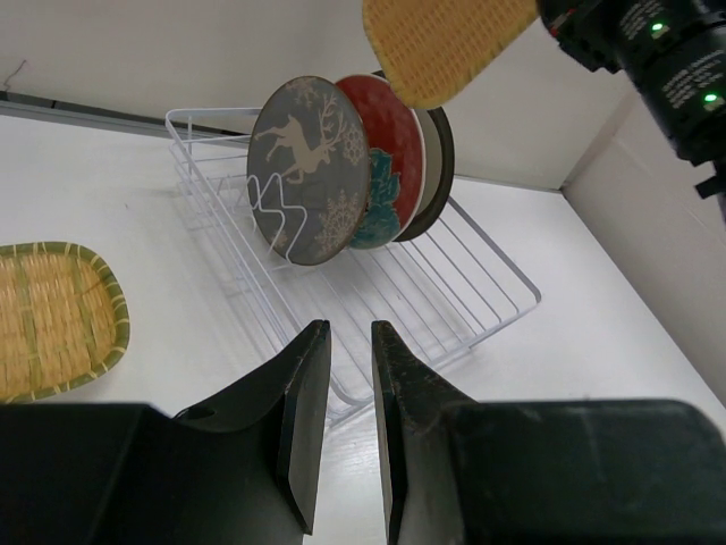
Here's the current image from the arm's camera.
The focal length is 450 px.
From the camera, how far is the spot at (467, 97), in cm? It's 79.6 centimeters away.
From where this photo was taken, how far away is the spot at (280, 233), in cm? Around 54.8 centimeters.
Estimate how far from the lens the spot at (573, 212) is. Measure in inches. Somewhere near 38.1 inches.
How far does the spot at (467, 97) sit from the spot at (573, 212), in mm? Estimated: 369 millimeters.
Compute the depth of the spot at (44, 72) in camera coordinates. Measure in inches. Its depth is about 22.9 inches.
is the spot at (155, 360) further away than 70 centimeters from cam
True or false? False.
